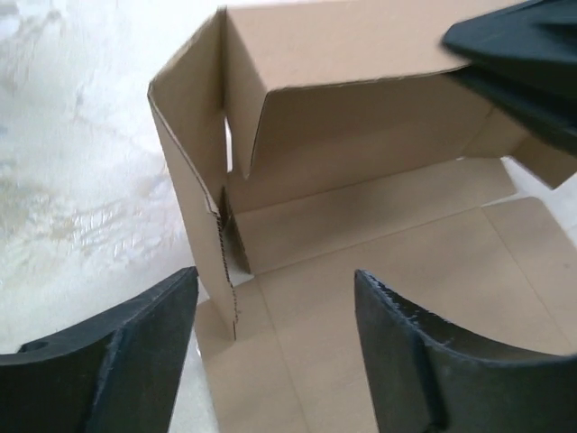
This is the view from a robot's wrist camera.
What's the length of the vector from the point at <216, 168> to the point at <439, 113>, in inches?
approximately 7.6 inches
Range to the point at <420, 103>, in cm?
approximately 27.5 centimetres
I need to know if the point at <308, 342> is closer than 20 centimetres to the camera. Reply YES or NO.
NO
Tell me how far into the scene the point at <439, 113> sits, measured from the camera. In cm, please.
approximately 29.7 centimetres
